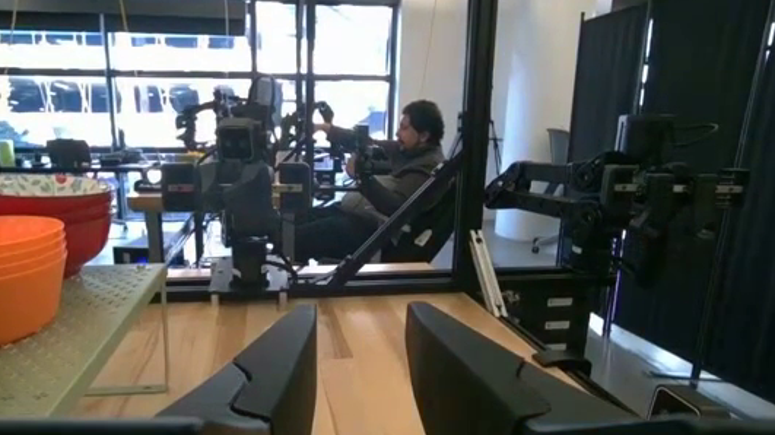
In which direction and by how much should the end effector translate sideways to align with the orange bowl near x=12, y=304? Use a full sentence.
Lining my fingers up with the orange bowl near x=12, y=304 takes a sideways move of 203 mm left.
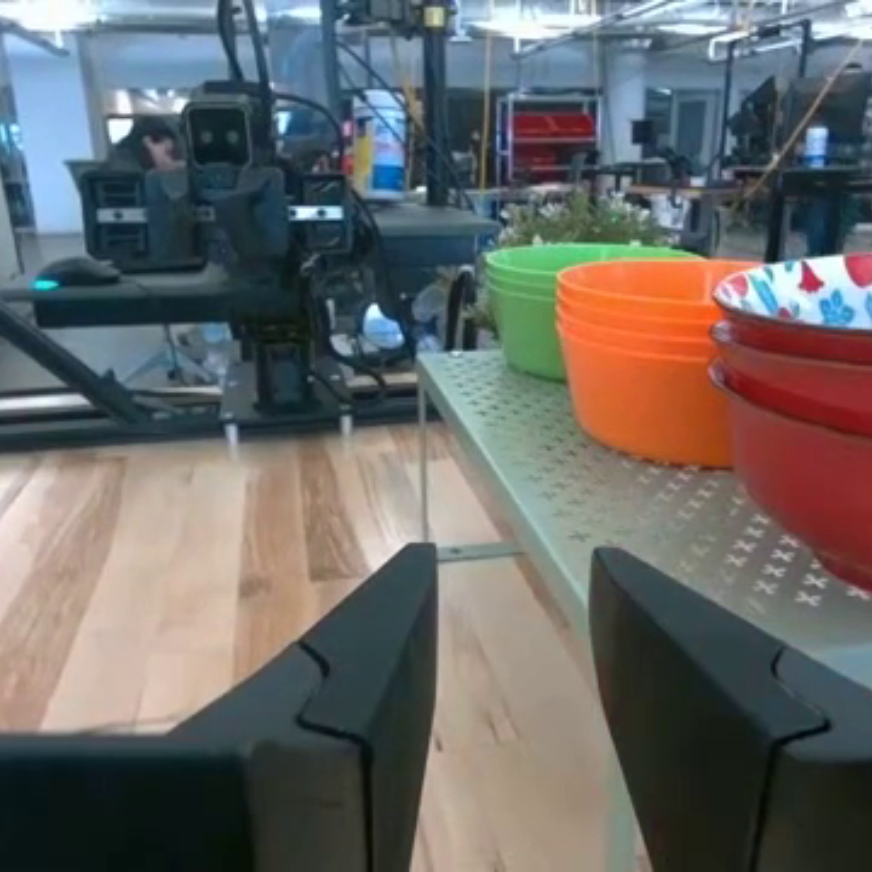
In which direction and by how much should the end effector translate sideways to align with the orange bowl near x=647, y=403? Use a full sentence.
Lining my fingers up with the orange bowl near x=647, y=403 takes a sideways move of 72 mm right.
